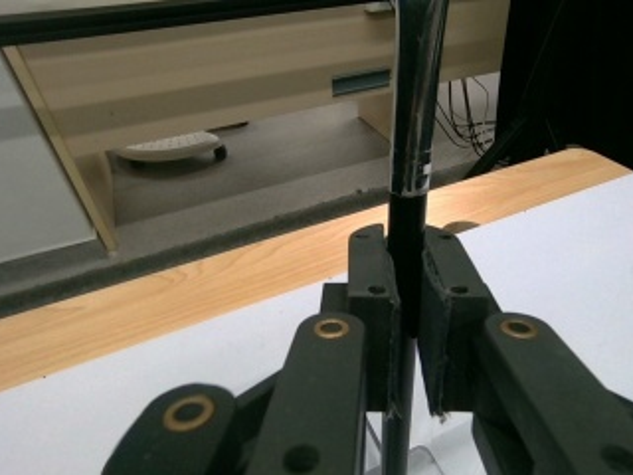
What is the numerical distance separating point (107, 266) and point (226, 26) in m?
0.785

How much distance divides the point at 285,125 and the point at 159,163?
1.975 feet

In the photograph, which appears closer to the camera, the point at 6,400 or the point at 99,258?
the point at 6,400

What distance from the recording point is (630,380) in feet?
0.804

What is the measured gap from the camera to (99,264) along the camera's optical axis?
4.531ft

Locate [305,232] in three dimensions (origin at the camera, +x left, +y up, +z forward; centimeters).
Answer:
(0.9, 0.5, 42.4)

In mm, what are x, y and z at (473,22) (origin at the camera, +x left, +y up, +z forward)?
(-550, 750, 1446)

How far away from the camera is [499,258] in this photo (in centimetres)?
34.3

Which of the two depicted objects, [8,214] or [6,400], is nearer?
[6,400]

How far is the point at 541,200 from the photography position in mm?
435

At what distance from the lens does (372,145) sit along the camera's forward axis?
6.104 feet

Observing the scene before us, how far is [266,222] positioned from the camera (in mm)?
1474

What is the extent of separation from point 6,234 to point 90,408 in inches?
47.65

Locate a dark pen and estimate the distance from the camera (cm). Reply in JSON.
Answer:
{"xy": [410, 198], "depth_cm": 8.5}

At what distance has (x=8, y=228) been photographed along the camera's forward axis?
1242 mm

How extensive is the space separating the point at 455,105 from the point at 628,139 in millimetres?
724

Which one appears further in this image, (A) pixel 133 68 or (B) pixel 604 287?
(A) pixel 133 68

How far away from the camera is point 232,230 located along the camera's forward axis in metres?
1.456
